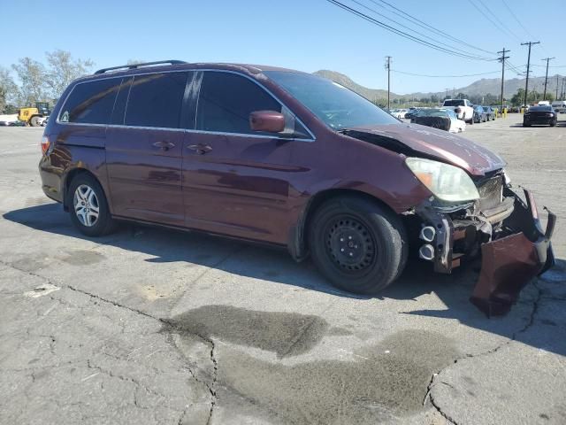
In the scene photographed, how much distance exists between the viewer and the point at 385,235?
3582 mm

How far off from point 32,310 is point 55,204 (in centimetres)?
474

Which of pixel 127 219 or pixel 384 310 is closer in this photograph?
pixel 384 310

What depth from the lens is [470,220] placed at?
3562 mm

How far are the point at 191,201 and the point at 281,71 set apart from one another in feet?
5.12

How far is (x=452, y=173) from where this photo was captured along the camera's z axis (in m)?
3.55

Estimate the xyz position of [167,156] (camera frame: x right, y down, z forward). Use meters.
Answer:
(-1.16, -0.56, 4.71)

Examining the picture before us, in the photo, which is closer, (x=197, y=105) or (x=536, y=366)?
(x=536, y=366)

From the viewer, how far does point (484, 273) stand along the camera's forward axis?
343 centimetres

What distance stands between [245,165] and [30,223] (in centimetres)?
420

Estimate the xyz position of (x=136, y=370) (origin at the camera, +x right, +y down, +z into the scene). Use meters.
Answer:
(-0.89, 0.96, 2.87)

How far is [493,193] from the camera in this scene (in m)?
4.01

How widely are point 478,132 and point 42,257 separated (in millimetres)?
26006

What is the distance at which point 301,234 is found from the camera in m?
4.04

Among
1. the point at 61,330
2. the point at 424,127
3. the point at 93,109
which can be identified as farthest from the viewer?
the point at 93,109

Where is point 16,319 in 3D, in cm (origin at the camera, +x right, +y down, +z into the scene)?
(-206, 82, 364)

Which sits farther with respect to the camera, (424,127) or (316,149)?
(424,127)

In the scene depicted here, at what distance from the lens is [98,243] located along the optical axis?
5574 millimetres

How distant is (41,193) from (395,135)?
780 centimetres

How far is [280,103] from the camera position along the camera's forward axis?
13.4 feet

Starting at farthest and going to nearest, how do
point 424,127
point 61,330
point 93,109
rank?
point 93,109, point 424,127, point 61,330

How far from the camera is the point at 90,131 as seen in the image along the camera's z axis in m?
5.50

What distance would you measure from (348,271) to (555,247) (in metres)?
2.60
